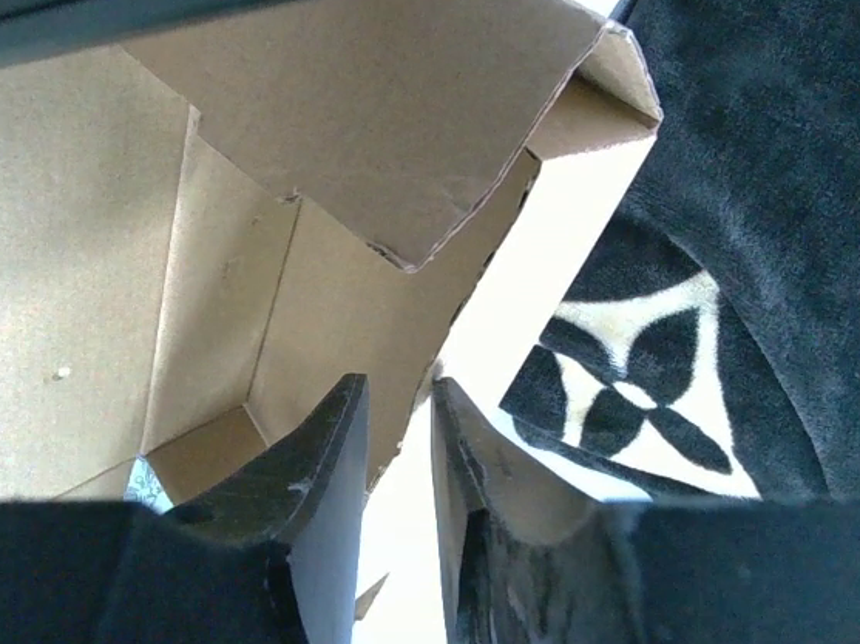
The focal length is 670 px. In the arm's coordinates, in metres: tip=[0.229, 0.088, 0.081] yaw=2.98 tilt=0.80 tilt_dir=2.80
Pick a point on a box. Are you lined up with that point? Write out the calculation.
Box: pixel (101, 243)
Where the gripper would land if it went straight down: (409, 387)
Offset right in the image ~ -0.028 m
Offset up in the image ~ 0.005 m
Image right, in the arm's axes = (cos(yaw), sin(yaw)) = (cos(2.98), sin(2.98)) = (-0.987, 0.161)
Image up, in the arm's axes = (-sin(yaw), cos(yaw)) = (-0.161, -0.987)
Move = offset right * image right + offset up * image up = -0.028 * (-0.987, 0.161) + 0.005 * (-0.161, -0.987) = (0.027, -0.009) m
Goal = tip + move = (0.229, 0.088) + (0.027, -0.009) = (0.256, 0.079) m
Length of the move = sqrt(0.027**2 + (-0.009)**2) = 0.028 m
Lined up (within 0.02 m)? 0.028 >= 0.02, so no
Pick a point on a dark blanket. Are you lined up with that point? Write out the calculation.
Dark blanket: pixel (800, 345)
Where the gripper would land if it went straight down: (409, 387)
Offset right in the image ~ 0.174 m
Offset up in the image ~ -0.118 m (as if seen from straight overhead; perspective puts the point's pixel above the landing spot)
Image right, in the arm's axes = (cos(yaw), sin(yaw)) = (cos(2.98), sin(2.98)) = (-0.987, 0.161)
Image up, in the arm's axes = (-sin(yaw), cos(yaw)) = (-0.161, -0.987)
Move = offset right * image right + offset up * image up = 0.174 * (-0.987, 0.161) + (-0.118) * (-0.161, -0.987) = (-0.153, 0.144) m
Goal = tip + move = (0.229, 0.088) + (-0.153, 0.144) = (0.076, 0.232) m
Length of the move = sqrt((-0.153)**2 + 0.144**2) = 0.210 m
Lined up (within 0.02 m)? 0.210 >= 0.02, so no
